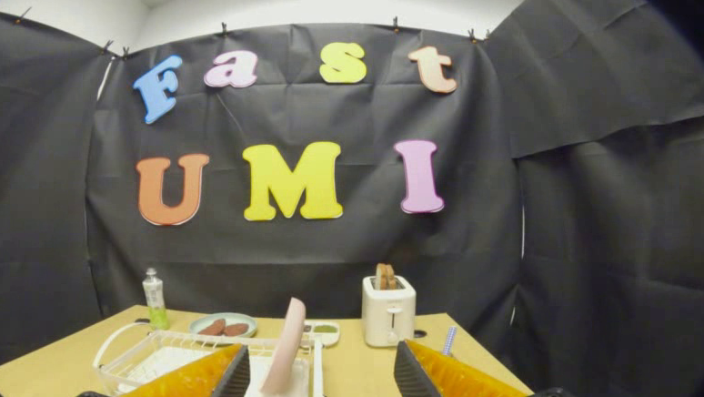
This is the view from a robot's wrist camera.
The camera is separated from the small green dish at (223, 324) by 715 mm.
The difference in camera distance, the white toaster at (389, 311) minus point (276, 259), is -338 mm.
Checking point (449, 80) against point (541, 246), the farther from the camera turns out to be point (449, 80).
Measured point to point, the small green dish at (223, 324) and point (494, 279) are 1001 mm apart.
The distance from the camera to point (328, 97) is 1096 mm.
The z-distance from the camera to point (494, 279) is 1030 mm.
